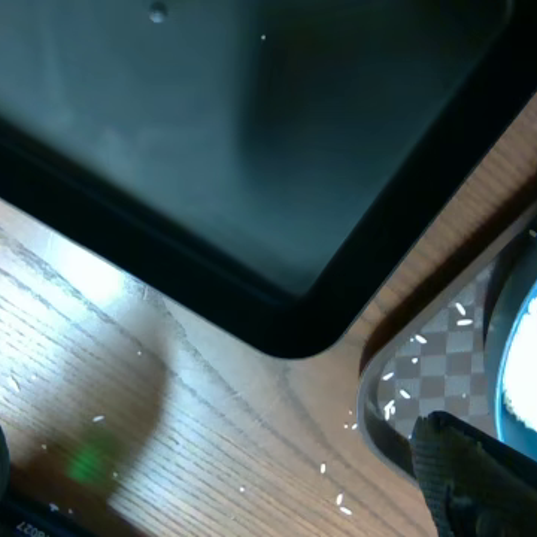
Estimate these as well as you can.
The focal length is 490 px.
Distance the end effector must still advance to draw even with the black tray located at (173, 136)? Measure in cm. Answer in JSON. -> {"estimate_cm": 15}
How far must the end effector travel sideways and vertically to aim directly at the black tray located at (173, 136)? Measure in cm. Answer in JSON. Positive means left and down. -> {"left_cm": 1, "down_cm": -3}
